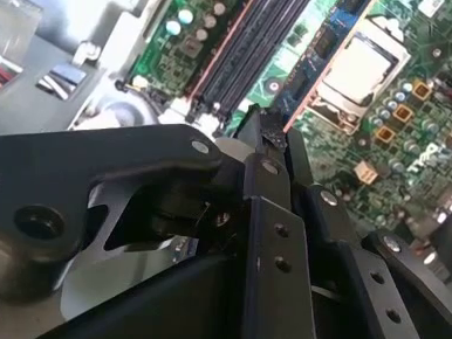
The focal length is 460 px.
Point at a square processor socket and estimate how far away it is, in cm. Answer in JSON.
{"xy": [374, 57], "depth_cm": 28.9}
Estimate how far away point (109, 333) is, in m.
0.063
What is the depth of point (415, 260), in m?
0.114
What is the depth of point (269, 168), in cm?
12.2
